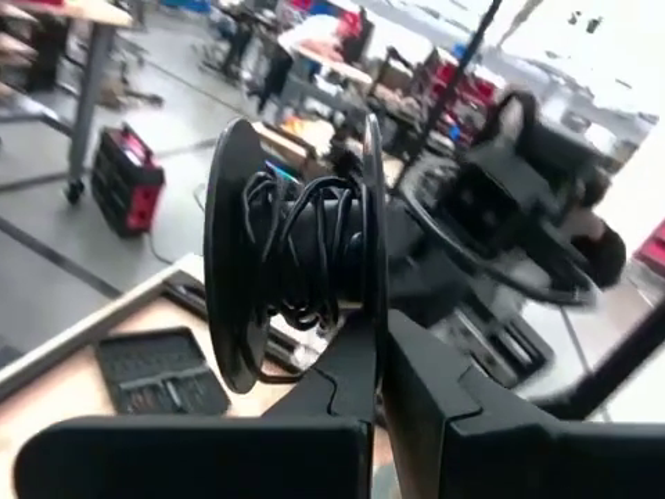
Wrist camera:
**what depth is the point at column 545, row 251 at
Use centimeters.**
26

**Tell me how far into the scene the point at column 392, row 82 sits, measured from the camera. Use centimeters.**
361

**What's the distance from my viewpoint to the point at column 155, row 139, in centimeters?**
352

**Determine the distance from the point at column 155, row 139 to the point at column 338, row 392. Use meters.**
3.82

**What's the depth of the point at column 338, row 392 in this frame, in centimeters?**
7

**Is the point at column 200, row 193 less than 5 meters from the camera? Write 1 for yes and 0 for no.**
1

